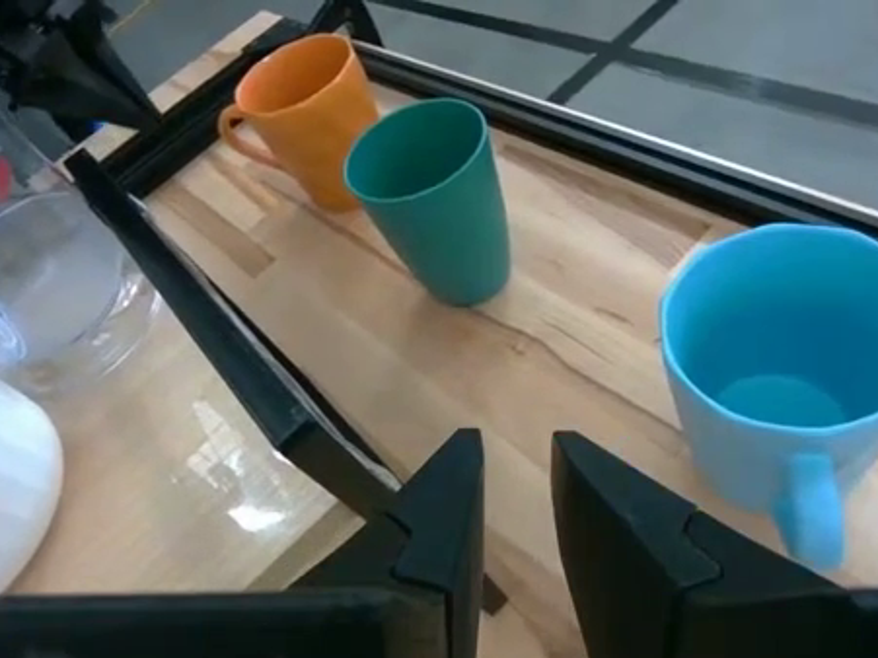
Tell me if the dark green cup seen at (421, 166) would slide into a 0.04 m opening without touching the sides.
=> no
